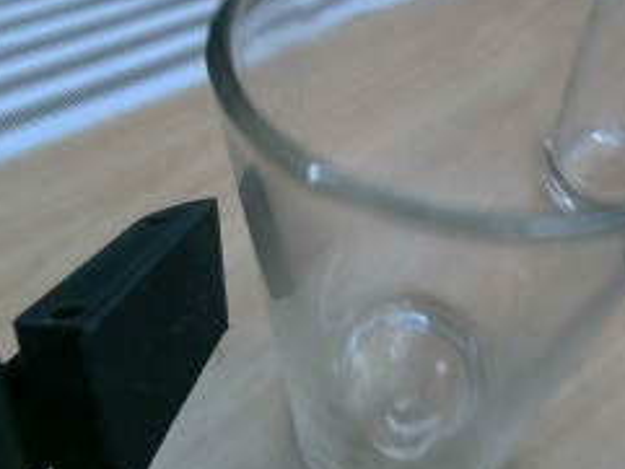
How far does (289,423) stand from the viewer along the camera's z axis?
5.89 inches

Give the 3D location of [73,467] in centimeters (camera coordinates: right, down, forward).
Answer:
(-2.7, 2.7, 7.2)

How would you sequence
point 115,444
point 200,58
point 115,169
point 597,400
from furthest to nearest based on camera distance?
1. point 200,58
2. point 115,169
3. point 597,400
4. point 115,444

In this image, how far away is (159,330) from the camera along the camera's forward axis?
8.1cm

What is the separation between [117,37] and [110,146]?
0.243 feet

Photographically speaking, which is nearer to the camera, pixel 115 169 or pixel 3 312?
pixel 3 312

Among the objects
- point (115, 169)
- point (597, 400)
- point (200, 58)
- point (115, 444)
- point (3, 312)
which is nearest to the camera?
point (115, 444)

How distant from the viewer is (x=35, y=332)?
66mm

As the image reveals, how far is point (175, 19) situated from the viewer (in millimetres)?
275

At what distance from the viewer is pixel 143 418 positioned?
7.8cm

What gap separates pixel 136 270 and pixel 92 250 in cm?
12.2

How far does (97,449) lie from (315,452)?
0.071 meters

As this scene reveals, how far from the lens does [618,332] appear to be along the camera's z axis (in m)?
0.159

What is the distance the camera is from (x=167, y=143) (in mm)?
220

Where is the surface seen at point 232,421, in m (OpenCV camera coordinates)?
(-0.020, 0.048, 0.152)

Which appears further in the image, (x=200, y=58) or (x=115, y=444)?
(x=200, y=58)

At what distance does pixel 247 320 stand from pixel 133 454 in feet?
0.309

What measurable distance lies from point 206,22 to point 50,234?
0.433 feet

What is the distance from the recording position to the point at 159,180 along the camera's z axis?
0.681ft

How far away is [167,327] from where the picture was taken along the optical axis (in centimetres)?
8.4

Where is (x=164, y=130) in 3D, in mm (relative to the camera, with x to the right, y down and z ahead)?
(-55, -40, 224)

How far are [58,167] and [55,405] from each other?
0.162m
